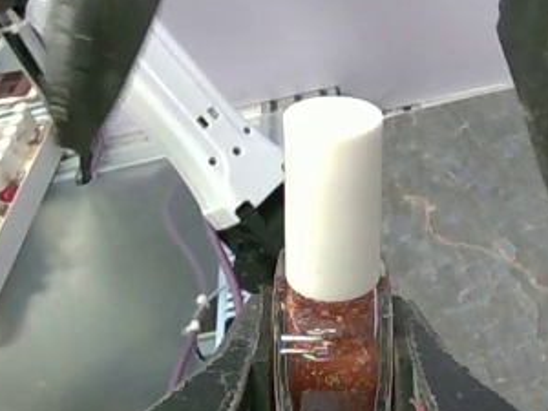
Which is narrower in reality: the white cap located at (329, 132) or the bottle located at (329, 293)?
white cap
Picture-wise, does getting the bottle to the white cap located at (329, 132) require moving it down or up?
up
